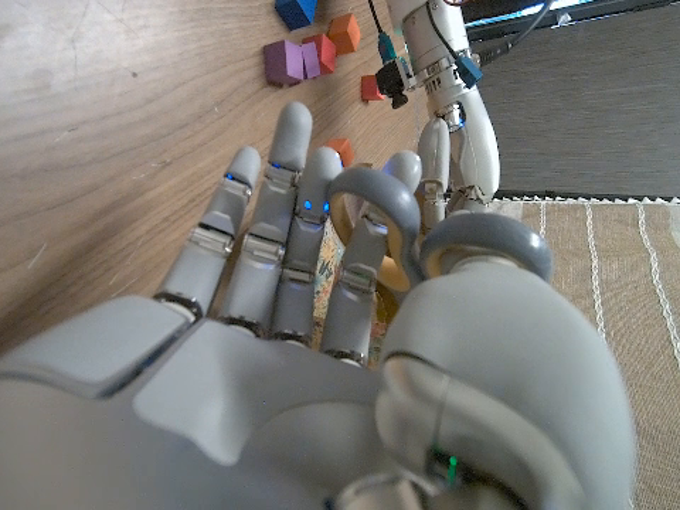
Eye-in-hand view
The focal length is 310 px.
1. how far is the cubes at pixel (310, 63) from the surface at (179, 184) in real life
A: 177 millimeters
B: 260 millimeters
A
2. Estimate how far from the lens the cubes at pixel (310, 63) is.
A: 162 millimeters
B: 619 millimeters
C: 1207 millimeters
D: 317 millimeters
D
3. The surface at (179, 184): more than 100 millimeters from the lens or not?
A: Yes
B: No
A
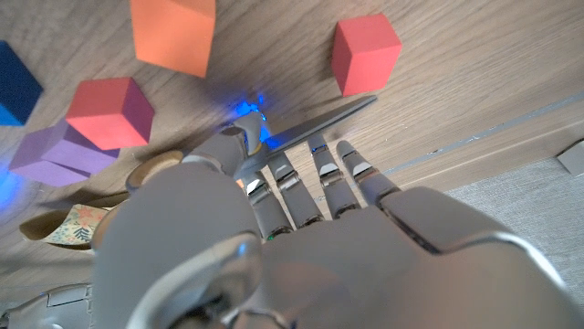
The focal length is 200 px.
4. how far is the purple cube at pixel (55, 150) from the surface at (54, 49) in real life
A: 26 millimeters
B: 50 millimeters
C: 13 millimeters
D: 7 millimeters
B
5. Estimate how far from the lens the surface at (383, 49) is.
A: 51 millimeters
B: 201 millimeters
C: 101 millimeters
D: 26 millimeters
C
6. The purple cube at pixel (55, 150): more than 69 millimeters from the lens or not?
A: Yes
B: No
A
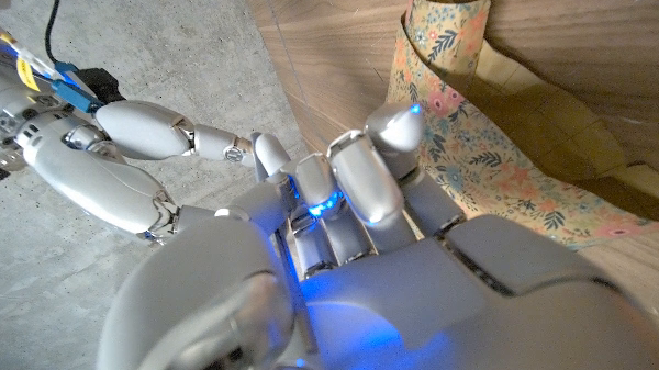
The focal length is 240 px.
7. how far is the sheet at pixel (465, 165) from the surface at (212, 291) in real life
A: 177 millimeters
B: 1048 millimeters
C: 320 millimeters
D: 579 millimeters
A
8. Estimate how far from the lens the sheet at pixel (465, 165) is.
A: 174 millimeters
B: 116 millimeters
C: 261 millimeters
A
9. The surface at (41, 20): more than 200 millimeters from the lens or not?
A: No
B: Yes
B
